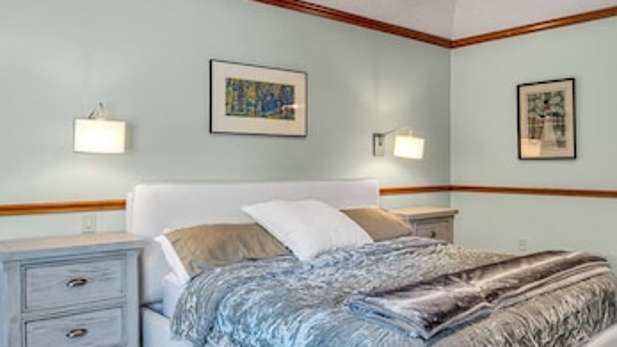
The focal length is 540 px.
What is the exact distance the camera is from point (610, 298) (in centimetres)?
280

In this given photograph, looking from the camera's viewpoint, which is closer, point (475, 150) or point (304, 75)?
point (304, 75)

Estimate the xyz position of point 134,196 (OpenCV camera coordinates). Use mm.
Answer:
(-1078, 143, 3519)

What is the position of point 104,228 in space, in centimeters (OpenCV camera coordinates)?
(-127, 34, 355)

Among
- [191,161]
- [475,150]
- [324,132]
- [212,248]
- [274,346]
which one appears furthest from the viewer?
[475,150]

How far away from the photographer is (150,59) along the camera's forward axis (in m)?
3.71

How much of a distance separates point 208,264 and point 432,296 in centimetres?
141

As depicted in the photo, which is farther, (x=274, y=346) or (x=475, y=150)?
(x=475, y=150)

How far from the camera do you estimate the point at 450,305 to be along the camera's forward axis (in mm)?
2064

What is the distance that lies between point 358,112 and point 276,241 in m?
1.84

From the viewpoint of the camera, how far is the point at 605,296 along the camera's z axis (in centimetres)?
276

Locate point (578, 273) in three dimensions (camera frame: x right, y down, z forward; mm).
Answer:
(1463, 539, 2792)

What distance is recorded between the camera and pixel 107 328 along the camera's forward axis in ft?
10.2

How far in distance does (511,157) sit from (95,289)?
388 cm

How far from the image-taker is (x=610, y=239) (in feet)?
14.5

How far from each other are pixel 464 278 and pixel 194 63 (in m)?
2.46

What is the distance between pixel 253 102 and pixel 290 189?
2.37 feet

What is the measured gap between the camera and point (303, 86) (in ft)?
14.6

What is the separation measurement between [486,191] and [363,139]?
1489 mm

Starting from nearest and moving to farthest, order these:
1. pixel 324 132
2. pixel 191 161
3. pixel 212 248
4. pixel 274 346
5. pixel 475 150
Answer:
pixel 274 346 < pixel 212 248 < pixel 191 161 < pixel 324 132 < pixel 475 150

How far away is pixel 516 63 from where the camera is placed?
5096 mm

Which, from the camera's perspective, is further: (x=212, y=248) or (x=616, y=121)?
(x=616, y=121)

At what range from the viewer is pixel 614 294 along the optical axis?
9.33 feet
